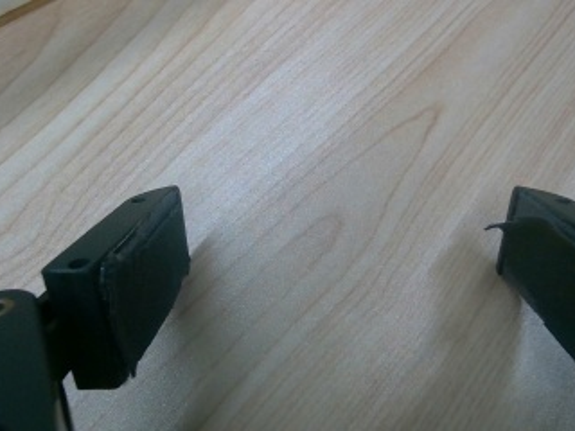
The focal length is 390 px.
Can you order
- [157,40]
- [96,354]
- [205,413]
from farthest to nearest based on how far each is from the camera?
1. [157,40]
2. [205,413]
3. [96,354]

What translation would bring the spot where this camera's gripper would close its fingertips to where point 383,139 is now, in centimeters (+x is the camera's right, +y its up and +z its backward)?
(1.1, 2.5, -0.5)

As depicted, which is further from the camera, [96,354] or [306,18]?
[306,18]

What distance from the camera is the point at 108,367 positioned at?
0.216 ft

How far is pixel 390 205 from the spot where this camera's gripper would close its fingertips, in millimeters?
13

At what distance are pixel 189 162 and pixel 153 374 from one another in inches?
2.26

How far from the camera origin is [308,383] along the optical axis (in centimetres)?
8.9

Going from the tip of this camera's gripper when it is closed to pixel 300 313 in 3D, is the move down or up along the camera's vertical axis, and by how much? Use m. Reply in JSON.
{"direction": "down", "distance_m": 0.022}

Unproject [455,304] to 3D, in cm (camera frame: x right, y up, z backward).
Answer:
(4.2, -2.2, -9.4)

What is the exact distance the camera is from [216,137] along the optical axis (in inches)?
4.69

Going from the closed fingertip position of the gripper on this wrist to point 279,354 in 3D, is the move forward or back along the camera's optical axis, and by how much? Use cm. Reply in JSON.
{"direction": "back", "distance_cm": 1.8}

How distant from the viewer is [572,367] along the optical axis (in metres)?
0.086

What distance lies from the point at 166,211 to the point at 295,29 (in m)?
0.088

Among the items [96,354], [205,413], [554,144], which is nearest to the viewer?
[96,354]

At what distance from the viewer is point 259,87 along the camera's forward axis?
126 millimetres

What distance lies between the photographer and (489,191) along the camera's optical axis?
0.106 meters

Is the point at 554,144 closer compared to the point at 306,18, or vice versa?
the point at 554,144

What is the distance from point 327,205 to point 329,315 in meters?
0.030

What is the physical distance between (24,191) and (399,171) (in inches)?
4.21

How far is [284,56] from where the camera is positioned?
5.17 inches

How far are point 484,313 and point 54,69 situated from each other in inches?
5.94

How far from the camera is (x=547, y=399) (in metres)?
0.084

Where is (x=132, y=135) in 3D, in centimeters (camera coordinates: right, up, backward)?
(-4.7, 2.4, -12.1)

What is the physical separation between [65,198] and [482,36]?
143mm

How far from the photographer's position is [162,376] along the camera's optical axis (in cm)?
9.2

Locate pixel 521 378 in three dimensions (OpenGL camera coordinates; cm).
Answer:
(5.4, -3.8, -8.6)

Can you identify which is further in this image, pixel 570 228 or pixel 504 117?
pixel 504 117
